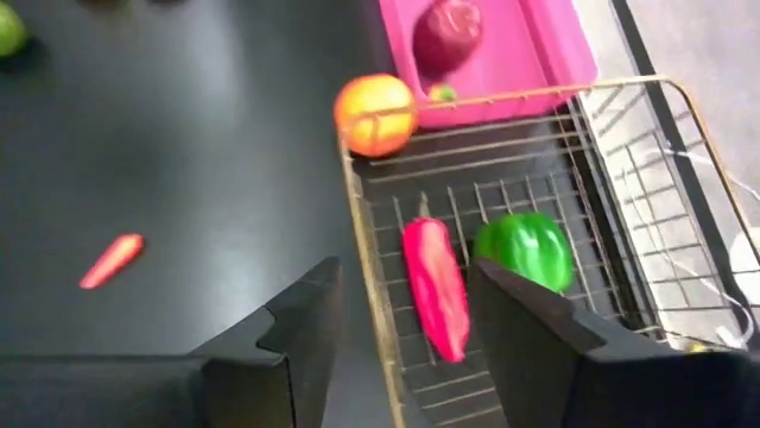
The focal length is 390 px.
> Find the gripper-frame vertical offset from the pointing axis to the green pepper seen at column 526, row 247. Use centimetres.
8.0 cm down.
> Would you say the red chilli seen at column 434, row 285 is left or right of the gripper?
Right.
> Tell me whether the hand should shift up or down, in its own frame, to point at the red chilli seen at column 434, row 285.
Down.
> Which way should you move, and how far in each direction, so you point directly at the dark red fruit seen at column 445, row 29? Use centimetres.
5.1 cm to the right and 8.8 cm up.
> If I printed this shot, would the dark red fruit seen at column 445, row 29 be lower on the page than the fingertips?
No.
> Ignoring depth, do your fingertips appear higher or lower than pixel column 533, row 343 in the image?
Higher.
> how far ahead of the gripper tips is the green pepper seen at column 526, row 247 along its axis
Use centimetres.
Around 18.3 cm.
